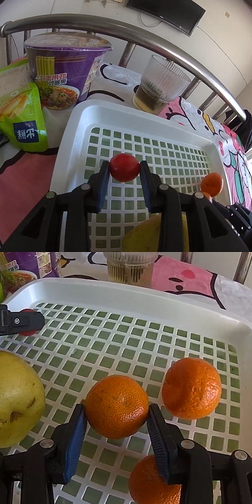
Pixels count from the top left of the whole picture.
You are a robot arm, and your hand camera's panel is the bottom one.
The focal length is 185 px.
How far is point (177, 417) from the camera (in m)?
0.134
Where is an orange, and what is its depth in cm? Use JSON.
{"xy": [116, 406], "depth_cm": 10.4}
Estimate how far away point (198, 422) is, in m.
0.130
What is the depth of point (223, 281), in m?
0.291
